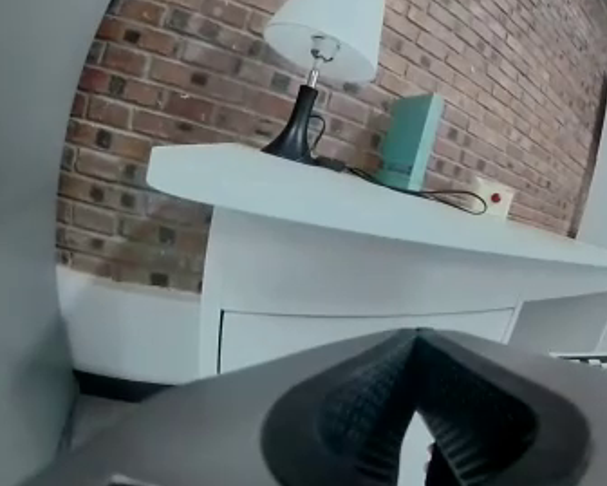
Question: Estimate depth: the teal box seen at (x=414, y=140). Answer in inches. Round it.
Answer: Roughly 22 inches.

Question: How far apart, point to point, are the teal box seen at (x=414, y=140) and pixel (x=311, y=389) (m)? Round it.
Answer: Roughly 0.61 metres.

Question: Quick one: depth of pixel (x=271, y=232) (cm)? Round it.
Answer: Roughly 16 centimetres.

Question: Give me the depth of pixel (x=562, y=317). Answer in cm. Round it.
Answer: Roughly 51 centimetres.

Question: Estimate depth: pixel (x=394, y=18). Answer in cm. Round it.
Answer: Roughly 57 centimetres.

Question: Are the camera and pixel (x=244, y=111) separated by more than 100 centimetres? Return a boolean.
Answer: False

